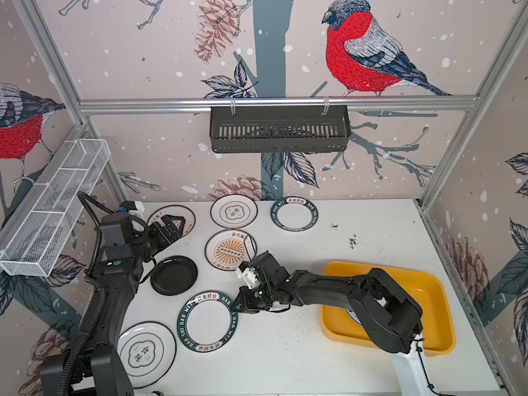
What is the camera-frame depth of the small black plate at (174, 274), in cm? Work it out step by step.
Edges: (157, 291), (190, 258)
Physical size ≈ 14.8 cm
Size in the image = √((190 - 157)² + (291 - 258)²) = 47 px
Focal length ≈ 310 px
Depth = focal length × physical size / size in the image = 310 × 14.8 / 47 = 97.6 cm
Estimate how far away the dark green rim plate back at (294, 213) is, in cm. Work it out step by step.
Edges: (273, 203), (314, 223)
Physical size ≈ 17.6 cm
Size in the image = √((314 - 273)² + (223 - 203)²) = 46 px
Depth = focal length × physical size / size in the image = 310 × 17.6 / 46 = 118.6 cm
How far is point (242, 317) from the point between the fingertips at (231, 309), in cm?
4.6
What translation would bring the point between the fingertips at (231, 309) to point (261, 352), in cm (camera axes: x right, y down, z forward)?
8.9, 10.6, -5.7
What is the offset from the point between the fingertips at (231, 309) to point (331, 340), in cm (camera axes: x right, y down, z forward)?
28.6, 7.9, -3.9
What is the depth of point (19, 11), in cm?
74.0
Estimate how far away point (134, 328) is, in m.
0.892
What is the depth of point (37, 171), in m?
0.806
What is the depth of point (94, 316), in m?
0.492
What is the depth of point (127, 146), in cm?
107.9
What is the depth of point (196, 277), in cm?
100.1
